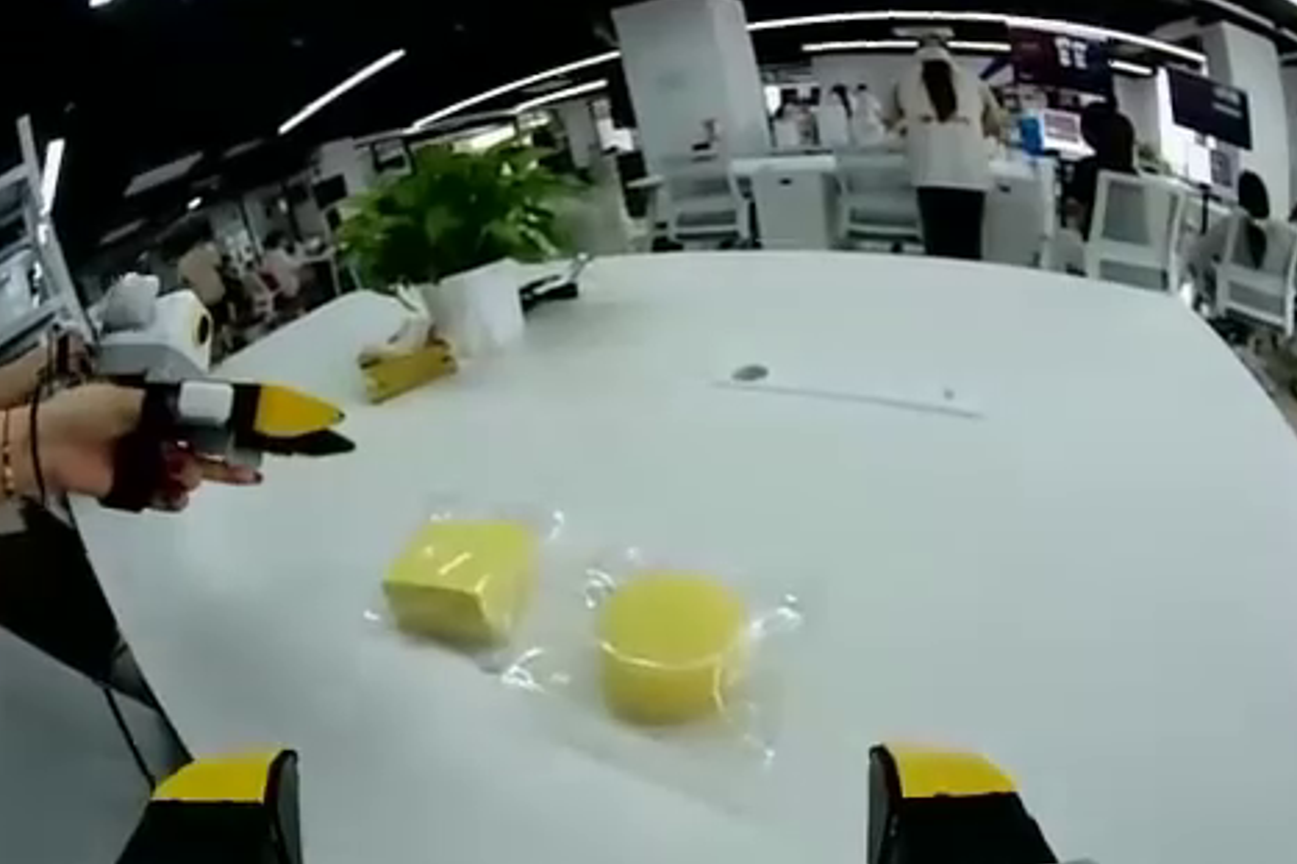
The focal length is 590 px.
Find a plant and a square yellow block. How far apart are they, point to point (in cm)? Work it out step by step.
Plant: at (470, 209), depth ≈ 73.2 cm
Square yellow block: at (456, 584), depth ≈ 35.4 cm
Offset across the image ≈ 45.7 cm
Depth offset = 73.2 − 35.4 = 37.8 cm
Straight-line distance = √(offset across the image² + depth offset²) = √(45.7² + 37.8²) = 59.3 cm
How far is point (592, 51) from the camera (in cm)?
451.4
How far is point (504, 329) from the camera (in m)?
0.853
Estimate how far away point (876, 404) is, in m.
0.495
